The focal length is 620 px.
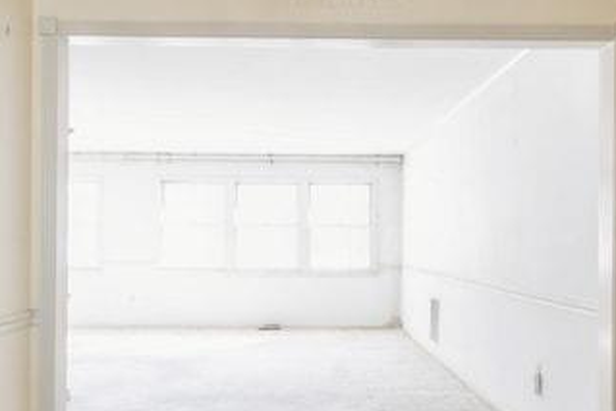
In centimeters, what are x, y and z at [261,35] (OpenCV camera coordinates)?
(-19, -71, 266)

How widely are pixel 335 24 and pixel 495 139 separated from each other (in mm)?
2351

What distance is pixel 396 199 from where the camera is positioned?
8.59 m

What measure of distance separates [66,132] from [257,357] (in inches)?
161

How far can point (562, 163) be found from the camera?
3.43 m

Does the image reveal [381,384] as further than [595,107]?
Yes

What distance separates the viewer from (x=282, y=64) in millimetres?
4219

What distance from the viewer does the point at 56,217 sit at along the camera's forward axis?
260 cm

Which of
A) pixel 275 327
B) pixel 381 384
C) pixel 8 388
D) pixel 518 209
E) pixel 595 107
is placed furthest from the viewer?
pixel 275 327

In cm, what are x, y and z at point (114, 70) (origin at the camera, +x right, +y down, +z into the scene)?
(-137, -95, 449)

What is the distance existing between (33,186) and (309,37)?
1.31 m

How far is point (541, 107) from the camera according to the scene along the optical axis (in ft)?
12.3

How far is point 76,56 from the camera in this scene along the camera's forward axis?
4.17 meters

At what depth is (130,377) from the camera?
5365 millimetres

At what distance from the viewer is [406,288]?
818 centimetres

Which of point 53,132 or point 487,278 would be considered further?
point 487,278

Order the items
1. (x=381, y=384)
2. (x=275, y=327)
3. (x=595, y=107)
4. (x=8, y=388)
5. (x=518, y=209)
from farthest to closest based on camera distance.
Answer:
(x=275, y=327) → (x=381, y=384) → (x=518, y=209) → (x=595, y=107) → (x=8, y=388)

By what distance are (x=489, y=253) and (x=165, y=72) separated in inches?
108

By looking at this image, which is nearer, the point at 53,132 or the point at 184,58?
the point at 53,132

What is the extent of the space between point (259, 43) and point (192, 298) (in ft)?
20.5

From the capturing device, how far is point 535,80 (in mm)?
3840

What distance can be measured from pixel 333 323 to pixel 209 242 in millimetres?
2026

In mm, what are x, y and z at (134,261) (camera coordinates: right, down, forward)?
(-2373, 776, 8489)
